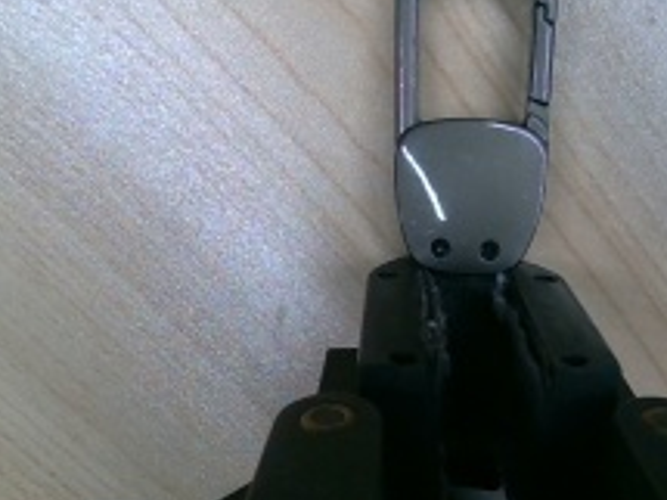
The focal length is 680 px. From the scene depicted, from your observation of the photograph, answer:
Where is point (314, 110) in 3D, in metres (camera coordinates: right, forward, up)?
(-0.002, 0.101, 0.020)

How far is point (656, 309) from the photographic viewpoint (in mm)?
102

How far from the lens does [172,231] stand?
0.354ft

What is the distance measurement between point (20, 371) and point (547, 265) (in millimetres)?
88

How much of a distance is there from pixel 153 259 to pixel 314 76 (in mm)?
38

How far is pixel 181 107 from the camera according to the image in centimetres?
10.3

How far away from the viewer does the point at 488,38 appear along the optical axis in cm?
9.6

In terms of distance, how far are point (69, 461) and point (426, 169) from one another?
0.271 ft

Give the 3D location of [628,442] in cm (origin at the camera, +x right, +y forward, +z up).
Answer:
(3.0, 6.4, -1.9)

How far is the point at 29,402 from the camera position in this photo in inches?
4.64

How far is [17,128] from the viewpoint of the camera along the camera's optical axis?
107mm

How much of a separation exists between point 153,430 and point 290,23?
7.0 cm

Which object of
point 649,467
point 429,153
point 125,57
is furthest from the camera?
point 125,57

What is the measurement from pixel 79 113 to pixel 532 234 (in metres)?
0.069

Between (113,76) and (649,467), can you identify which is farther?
(113,76)

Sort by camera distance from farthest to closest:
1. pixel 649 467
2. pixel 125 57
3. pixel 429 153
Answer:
pixel 125 57 > pixel 429 153 > pixel 649 467

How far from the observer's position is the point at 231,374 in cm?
11.3

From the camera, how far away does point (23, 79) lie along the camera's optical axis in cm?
10.5

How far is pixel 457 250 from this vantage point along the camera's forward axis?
0.274ft

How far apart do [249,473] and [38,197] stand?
2.21 inches

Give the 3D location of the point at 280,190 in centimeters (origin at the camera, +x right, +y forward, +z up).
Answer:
(-0.8, 10.5, 0.9)

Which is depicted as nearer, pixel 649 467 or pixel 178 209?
pixel 649 467
